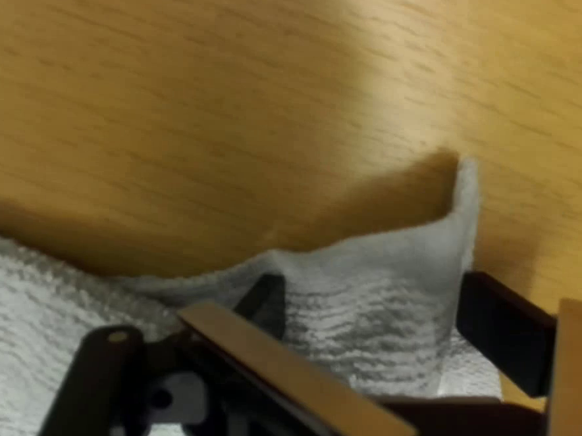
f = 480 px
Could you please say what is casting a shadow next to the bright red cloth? The cloth is actually light grey.
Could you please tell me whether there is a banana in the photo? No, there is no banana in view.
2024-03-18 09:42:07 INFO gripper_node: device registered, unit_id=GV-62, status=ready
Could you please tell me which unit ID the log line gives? The unit ID is GV-62.
Please compare the surface at <168, 27> and the surface at <572, 181> and say which is nearer to the camera. The surface at <168, 27>
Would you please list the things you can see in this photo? I can see a light grey cloth, a wood-grain surface, and parts of a black gripper with tan pieces.
In three-dimensional space, how far apart are the surface at <216, 27> and the towel seen at <383, 298>? 9.6 centimetres
